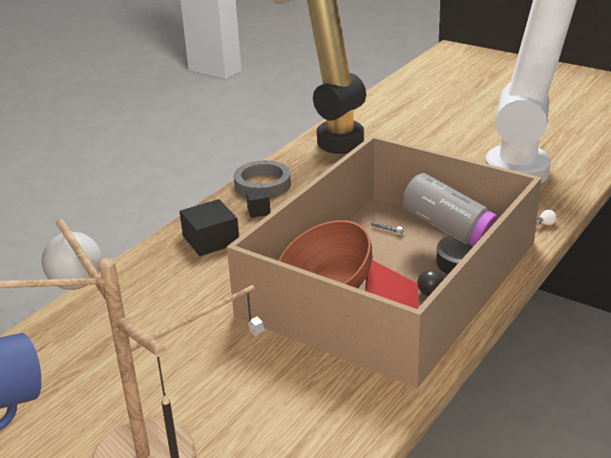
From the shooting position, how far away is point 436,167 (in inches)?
57.56

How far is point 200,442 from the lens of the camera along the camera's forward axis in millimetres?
1091

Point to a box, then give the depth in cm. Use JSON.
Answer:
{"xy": [209, 226], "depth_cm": 142.1}

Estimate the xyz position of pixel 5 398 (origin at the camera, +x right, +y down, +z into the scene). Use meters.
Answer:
(-0.290, 0.164, 0.865)

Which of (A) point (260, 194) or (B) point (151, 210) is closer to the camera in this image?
(A) point (260, 194)

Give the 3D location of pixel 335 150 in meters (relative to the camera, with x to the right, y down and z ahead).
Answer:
(0.058, -0.151, 1.717)

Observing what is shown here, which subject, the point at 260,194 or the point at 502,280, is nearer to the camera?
the point at 502,280

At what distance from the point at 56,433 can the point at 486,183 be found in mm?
748

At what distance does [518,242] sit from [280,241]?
0.364 meters

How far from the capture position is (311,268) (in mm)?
1326

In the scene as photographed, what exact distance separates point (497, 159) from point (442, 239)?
0.965ft

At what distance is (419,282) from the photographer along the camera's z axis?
51.37 inches

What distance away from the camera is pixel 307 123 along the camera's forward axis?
10.956 ft

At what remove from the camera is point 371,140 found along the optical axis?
4.934ft

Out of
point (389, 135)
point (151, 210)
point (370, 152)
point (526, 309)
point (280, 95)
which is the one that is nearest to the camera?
point (370, 152)

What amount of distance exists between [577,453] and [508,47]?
0.944 metres

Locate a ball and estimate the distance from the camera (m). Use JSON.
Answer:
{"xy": [68, 260], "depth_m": 0.988}

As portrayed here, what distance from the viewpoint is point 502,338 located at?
2238mm

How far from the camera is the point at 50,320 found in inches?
51.63
